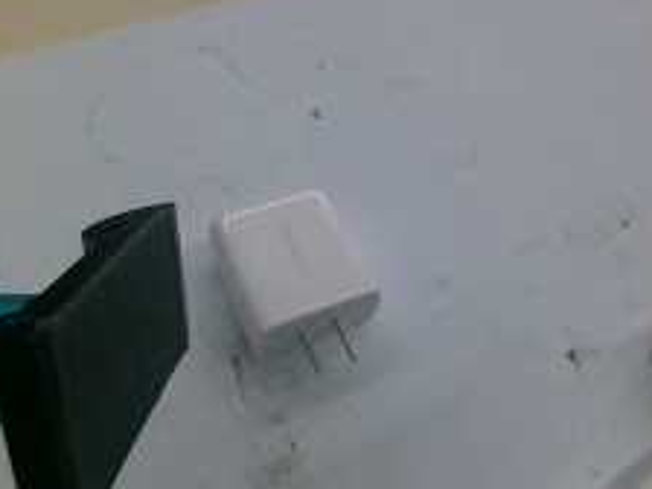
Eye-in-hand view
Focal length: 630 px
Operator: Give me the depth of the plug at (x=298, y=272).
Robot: 218 mm.
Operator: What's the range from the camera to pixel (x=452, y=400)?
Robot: 222 mm.
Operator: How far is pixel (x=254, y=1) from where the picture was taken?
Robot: 337 mm.
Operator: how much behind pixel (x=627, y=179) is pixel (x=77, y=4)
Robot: 44 mm.
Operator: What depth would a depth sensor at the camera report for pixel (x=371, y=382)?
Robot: 223 mm.
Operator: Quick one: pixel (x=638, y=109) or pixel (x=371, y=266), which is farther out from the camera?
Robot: Pixel (x=638, y=109).
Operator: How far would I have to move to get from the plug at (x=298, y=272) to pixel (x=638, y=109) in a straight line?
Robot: 217 mm.
